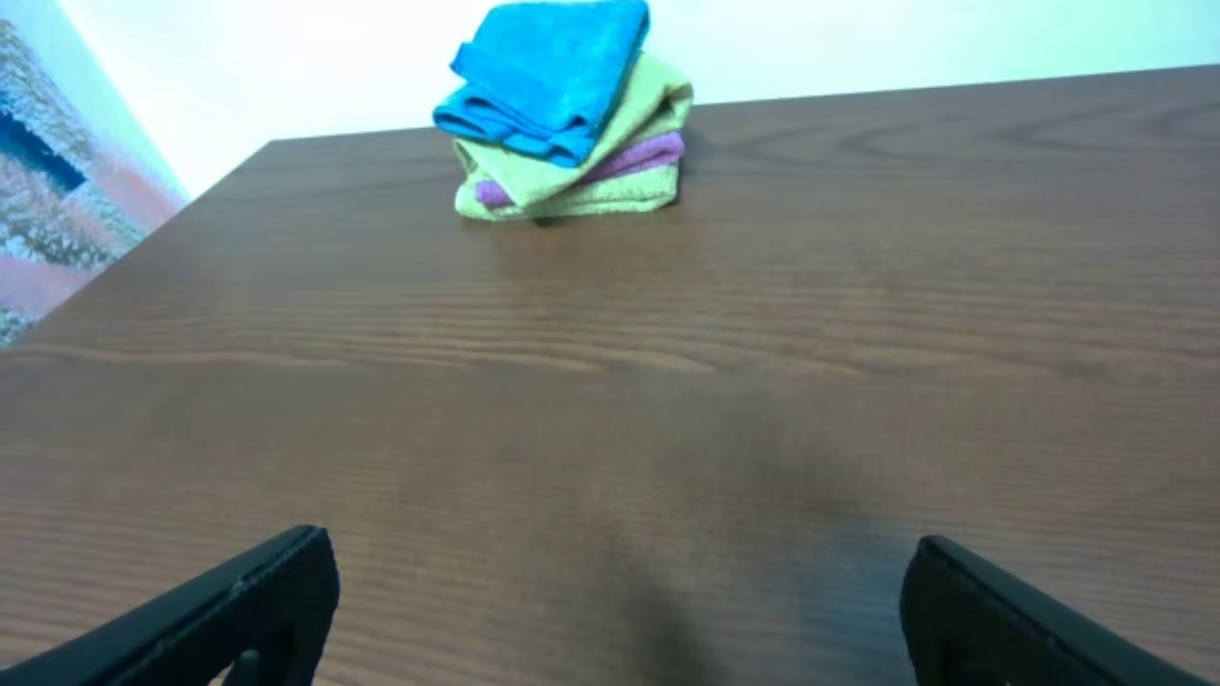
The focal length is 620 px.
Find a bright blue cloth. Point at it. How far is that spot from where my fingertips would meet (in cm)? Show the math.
Where the fingertips would meet: at (609, 563), depth ≈ 9.5 cm
Bright blue cloth: at (548, 58), depth ≈ 43.3 cm
Ahead = object depth − fingertip depth = 43.3 − 9.5 = 33.8 cm
Right of the fingertips ≈ -4.7 cm
Down from the fingertips ≈ -23.5 cm
Total distance = √(ahead² + right² + down²) = √(33.8² + (-4.7)² + (-23.5)²) = 41.4 cm
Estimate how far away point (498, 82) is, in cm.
40.2
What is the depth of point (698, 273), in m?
0.385
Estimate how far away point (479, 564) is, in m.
0.260
